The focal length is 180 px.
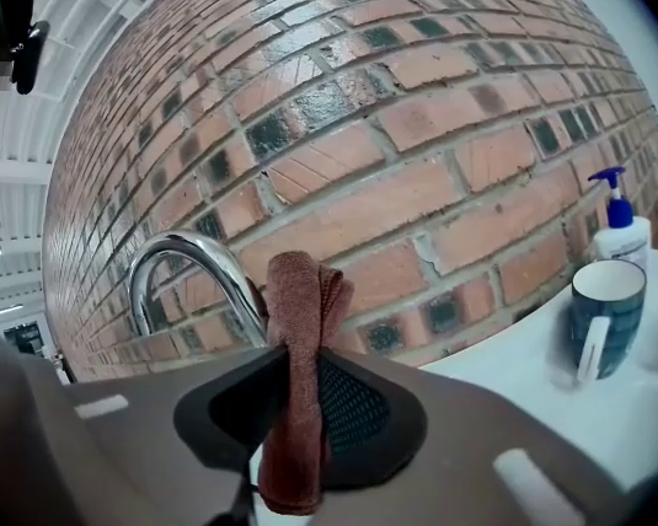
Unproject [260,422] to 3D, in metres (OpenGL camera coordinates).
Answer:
(-0.033, -0.082, -0.075)

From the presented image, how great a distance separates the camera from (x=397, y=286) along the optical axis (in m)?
0.18

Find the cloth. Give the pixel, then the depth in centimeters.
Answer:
(299,353), 10.5 centimeters

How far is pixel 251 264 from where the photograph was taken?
0.19 metres

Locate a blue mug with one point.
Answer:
[602,312]

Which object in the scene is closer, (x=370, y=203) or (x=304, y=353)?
(x=304, y=353)

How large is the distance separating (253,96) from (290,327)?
25.5cm

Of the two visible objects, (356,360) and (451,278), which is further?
(451,278)

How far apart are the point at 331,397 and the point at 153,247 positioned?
167mm

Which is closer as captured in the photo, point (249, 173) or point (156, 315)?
point (249, 173)

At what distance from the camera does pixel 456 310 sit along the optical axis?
0.17 metres

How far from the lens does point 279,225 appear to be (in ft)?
0.60

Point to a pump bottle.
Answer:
[622, 232]

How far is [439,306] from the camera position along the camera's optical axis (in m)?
0.17

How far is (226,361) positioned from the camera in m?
0.08

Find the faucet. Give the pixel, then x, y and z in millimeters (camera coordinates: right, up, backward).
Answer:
(234, 284), at (-62, -15, -113)

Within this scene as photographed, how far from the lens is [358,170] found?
0.17 meters

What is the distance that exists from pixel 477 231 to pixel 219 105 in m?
0.34

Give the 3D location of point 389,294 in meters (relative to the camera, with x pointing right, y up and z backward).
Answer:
(0.059, -0.030, -0.178)

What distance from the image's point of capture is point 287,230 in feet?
0.60
